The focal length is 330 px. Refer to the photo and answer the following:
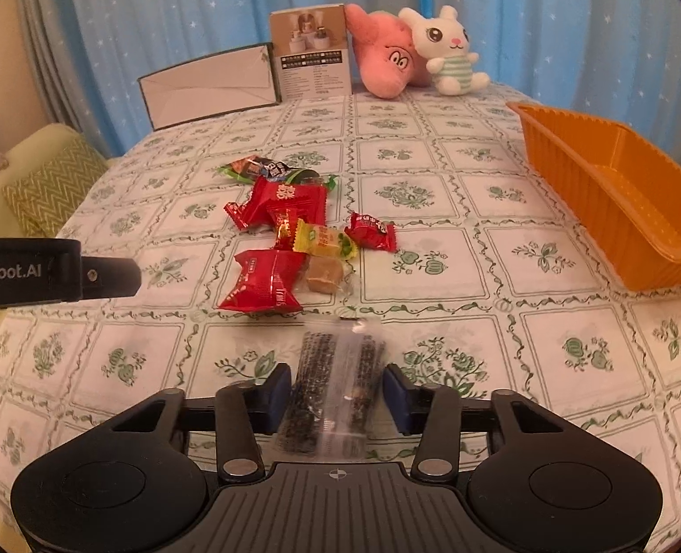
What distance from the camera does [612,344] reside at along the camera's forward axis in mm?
159

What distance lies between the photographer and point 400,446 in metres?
0.134

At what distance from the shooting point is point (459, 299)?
0.201 m

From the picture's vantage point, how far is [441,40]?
44.6 cm

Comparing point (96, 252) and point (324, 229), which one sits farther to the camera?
point (96, 252)

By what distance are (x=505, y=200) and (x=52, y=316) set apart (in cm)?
43.7

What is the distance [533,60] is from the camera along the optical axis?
60.7 cm

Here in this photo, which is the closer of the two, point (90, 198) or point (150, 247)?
point (150, 247)

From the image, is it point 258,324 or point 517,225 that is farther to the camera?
point 517,225

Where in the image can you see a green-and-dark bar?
(266, 169)

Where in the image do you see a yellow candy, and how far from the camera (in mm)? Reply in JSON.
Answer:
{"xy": [325, 240], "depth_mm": 228}

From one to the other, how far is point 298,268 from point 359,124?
0.283 m

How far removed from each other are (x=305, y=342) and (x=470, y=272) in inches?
5.05

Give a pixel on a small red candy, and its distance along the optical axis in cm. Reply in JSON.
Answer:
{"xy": [370, 231], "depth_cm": 23.2}

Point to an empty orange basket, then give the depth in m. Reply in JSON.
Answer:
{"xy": [604, 180], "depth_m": 0.182}

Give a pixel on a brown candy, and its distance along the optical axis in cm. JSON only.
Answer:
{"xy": [323, 272], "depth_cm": 21.2}

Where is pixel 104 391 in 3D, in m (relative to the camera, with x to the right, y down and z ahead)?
(-0.157, 0.074, 0.171)

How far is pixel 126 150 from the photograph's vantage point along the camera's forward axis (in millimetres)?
1112

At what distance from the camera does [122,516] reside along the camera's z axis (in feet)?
0.114

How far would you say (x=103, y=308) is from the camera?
0.224 metres

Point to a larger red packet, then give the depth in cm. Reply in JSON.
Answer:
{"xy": [289, 194], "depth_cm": 25.7}

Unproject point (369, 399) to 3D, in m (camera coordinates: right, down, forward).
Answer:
(0.012, 0.050, 0.130)

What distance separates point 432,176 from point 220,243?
20.9cm
